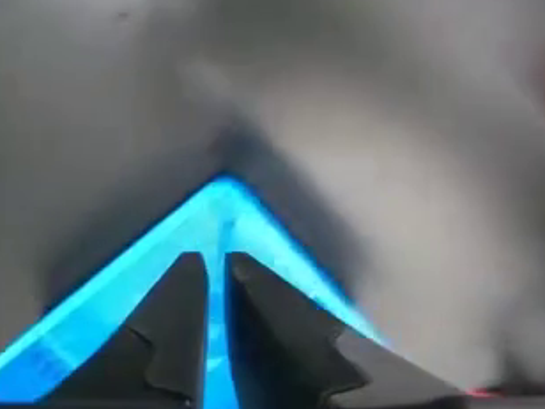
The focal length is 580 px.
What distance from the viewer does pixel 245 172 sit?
243 mm

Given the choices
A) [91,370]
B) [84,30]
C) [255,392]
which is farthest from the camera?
[84,30]

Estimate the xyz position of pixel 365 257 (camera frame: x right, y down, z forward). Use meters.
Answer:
(0.038, 0.022, 0.255)

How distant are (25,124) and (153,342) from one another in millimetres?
195

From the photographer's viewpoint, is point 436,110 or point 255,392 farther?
point 436,110

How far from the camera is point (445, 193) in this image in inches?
9.63

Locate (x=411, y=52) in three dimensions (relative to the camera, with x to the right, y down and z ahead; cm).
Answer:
(5.1, -5.7, 22.7)

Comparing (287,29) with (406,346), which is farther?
(406,346)

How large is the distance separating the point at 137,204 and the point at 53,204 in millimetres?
38

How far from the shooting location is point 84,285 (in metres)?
0.255

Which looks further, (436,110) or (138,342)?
(436,110)

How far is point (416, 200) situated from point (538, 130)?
0.166 feet

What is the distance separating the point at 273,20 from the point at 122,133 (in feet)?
0.249

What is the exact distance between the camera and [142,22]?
221 mm

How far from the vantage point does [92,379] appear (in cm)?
6.1

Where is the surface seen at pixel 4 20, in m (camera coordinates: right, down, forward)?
(-0.109, -0.075, 0.219)

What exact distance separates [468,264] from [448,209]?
0.087 ft

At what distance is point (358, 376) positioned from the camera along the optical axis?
6.5cm

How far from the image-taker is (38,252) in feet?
0.837

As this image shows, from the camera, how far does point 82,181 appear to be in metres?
0.243

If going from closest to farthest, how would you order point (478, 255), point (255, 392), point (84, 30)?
1. point (255, 392)
2. point (84, 30)
3. point (478, 255)

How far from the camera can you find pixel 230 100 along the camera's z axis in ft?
0.762

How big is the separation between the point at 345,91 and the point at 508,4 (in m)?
0.063
